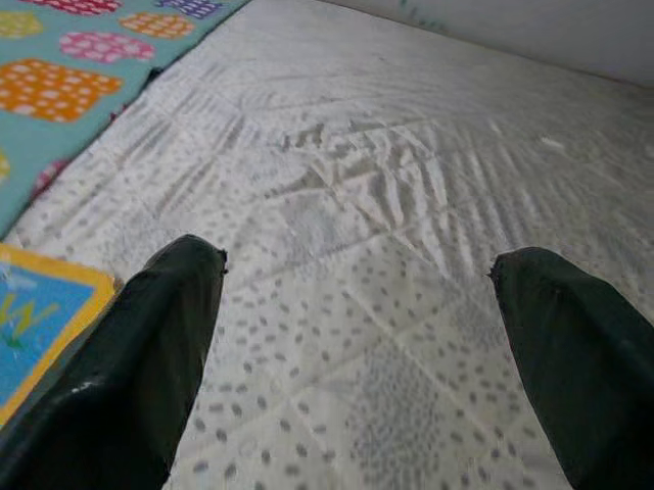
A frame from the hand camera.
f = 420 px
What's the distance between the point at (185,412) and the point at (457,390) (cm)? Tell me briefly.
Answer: 26.5 cm
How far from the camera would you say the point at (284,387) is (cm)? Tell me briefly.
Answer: The camera is 27.5 cm from the point at (284,387).
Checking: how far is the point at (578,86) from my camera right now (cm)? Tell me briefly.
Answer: The camera is 112.4 cm from the point at (578,86).
